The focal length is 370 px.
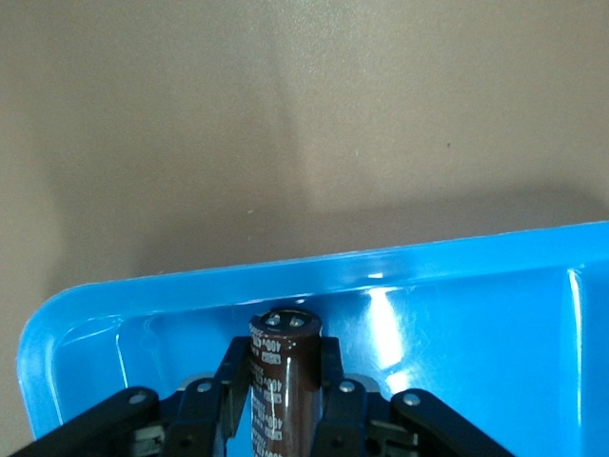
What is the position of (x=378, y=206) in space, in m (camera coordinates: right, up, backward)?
(0.031, 0.012, -0.162)

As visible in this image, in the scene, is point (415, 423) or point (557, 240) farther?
point (557, 240)

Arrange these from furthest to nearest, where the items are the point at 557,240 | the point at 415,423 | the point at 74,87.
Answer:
the point at 74,87
the point at 557,240
the point at 415,423

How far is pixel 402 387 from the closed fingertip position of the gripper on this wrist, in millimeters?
58

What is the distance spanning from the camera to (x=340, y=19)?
0.15m

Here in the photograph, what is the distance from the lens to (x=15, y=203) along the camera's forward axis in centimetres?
16.2

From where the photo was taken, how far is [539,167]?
159 millimetres

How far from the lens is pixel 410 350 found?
0.564 feet

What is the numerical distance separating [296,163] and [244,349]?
81 millimetres

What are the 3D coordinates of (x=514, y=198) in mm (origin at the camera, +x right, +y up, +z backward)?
(91, 15, -162)

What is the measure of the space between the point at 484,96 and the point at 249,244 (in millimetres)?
119

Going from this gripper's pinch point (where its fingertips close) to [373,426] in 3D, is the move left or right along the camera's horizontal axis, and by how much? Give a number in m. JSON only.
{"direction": "right", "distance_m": 0.030}

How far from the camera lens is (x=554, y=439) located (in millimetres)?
181

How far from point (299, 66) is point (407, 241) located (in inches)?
3.47

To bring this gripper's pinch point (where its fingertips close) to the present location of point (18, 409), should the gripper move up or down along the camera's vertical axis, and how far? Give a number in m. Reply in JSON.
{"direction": "down", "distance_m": 0.024}

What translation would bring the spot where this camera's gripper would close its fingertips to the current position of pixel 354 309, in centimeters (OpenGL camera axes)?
(3.2, 2.7, -0.4)

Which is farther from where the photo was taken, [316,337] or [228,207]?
[228,207]

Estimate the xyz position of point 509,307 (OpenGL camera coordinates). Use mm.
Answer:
(93, -34, -169)

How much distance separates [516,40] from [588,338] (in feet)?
0.45

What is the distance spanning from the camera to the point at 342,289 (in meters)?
0.14

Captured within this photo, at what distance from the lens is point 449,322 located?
170mm

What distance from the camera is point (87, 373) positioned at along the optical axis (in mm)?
155

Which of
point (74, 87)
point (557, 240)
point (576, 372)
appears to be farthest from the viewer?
point (576, 372)

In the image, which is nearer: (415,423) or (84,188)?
(415,423)

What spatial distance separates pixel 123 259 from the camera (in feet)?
0.55

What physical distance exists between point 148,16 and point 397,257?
0.14 metres

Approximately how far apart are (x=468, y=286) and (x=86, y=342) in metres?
0.17
